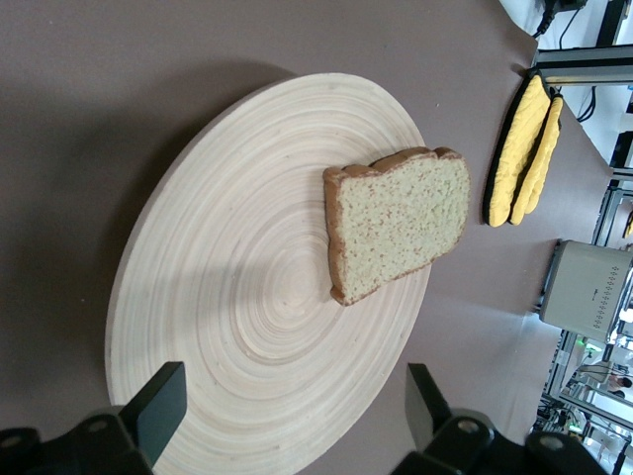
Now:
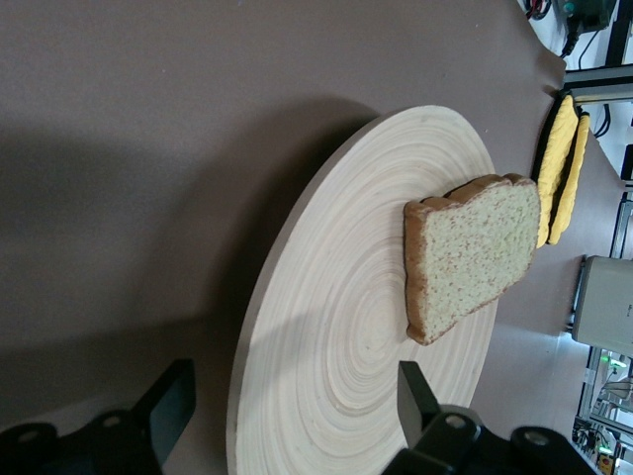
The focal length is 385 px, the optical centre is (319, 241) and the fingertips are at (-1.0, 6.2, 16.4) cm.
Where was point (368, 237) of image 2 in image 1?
[281, 199]
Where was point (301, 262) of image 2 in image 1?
[190, 214]
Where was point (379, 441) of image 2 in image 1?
[295, 390]
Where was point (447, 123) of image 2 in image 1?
[363, 92]
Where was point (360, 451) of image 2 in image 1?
[273, 397]
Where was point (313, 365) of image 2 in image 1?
[217, 312]
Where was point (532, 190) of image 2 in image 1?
[461, 165]
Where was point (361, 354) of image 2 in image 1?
[277, 309]
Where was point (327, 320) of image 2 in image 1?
[235, 272]
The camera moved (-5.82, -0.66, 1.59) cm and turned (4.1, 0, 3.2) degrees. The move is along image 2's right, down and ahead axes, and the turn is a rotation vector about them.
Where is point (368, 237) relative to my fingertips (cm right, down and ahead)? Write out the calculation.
In image 1: (281, 199)
Lens distortion: small
With the camera's turn undone = (281, 199) rotated by (-4.1, 0, -3.2) degrees = (280, 229)
Parallax in x = 280 - 368 = -88 px
Pixels from centre = 280 - 319 = -39 px
Depth = (focal length * move right - pixels from centre * move ahead) / parallax = (385 * (-5.82) - (-39) * 1.59) / (-88) = (-2240.7 - (-62.01)) / (-88) = -2178.69 / (-88) = 24.8 cm
Right of the camera = (x - centre x) * depth / focal length = (368 - 319) * 24.8 / 385 = 3.2 cm
Down from the camera = (y - centre y) * depth / focal length = (237 - 241) * 24.8 / 385 = -0.3 cm
Offset = (right, down, depth) - fingertips = (3.2, -0.3, 24.8) - (-1.0, 6.2, 16.4) = (4.2, -6.5, 8.4) cm
Between the fingers? no
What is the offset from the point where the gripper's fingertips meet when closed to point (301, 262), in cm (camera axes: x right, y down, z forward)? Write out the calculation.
In image 1: (190, 214)
Lens distortion: small
With the camera's turn undone = (190, 214) rotated by (-4.1, 0, -3.2) degrees = (190, 249)
Parallax in x = 190 - 301 = -111 px
Pixels from centre = 190 - 319 = -129 px
Depth = (focal length * move right - pixels from centre * move ahead) / parallax = (385 * (-5.82) - (-129) * 1.59) / (-111) = (-2240.7 - (-205.11)) / (-111) = -2035.59 / (-111) = 18.3 cm
Right of the camera = (x - centre x) * depth / focal length = (301 - 319) * 18.3 / 385 = -0.9 cm
Down from the camera = (y - centre y) * depth / focal length = (262 - 241) * 18.3 / 385 = 1.0 cm
Offset = (right, down, depth) - fingertips = (-0.9, 1.0, 18.3) - (-1.0, 6.2, 16.4) = (0.1, -5.2, 1.9) cm
Between the fingers? no
